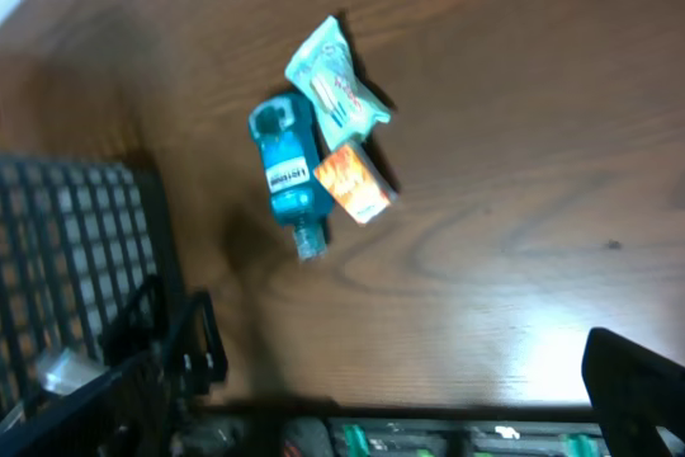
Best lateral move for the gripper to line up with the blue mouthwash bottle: left.
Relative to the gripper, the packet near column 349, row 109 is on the left.
